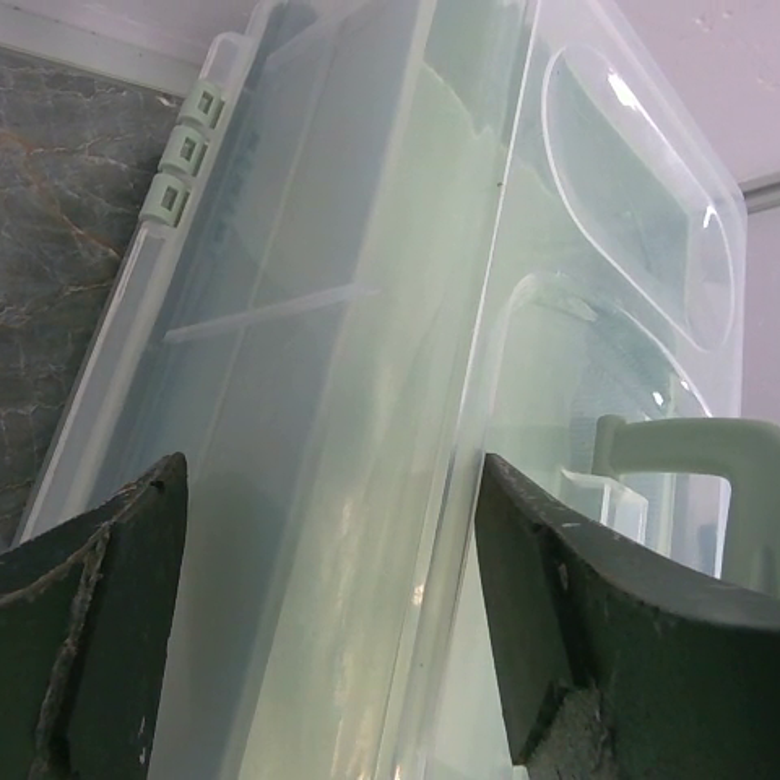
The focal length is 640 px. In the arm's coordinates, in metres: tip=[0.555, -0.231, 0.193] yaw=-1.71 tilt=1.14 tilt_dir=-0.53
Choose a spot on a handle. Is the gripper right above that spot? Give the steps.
Handle: at (777, 532)
Going straight down, the gripper lands at: (332, 475)
Error right in the picture ≈ 0.091 m
Error up in the picture ≈ -0.015 m
Picture right, in the arm's axes = (cos(yaw), sin(yaw)) = (cos(-1.71), sin(-1.71)) = (-0.139, -0.990)
Picture up, in the arm's axes = (-sin(yaw), cos(yaw)) = (0.990, -0.139)
Move = error right × picture right + error up × picture up = 0.091 × (-0.139, -0.990) + (-0.015) × (0.990, -0.139) = (-0.027, -0.088) m
Target = tip + move = (0.555, -0.231) + (-0.027, -0.088) = (0.528, -0.319) m
Length of the move = √((-0.027)² + (-0.088)²) = 0.092 m
Lined up (within 0.02 m)? 0.092 ≥ 0.02, so no
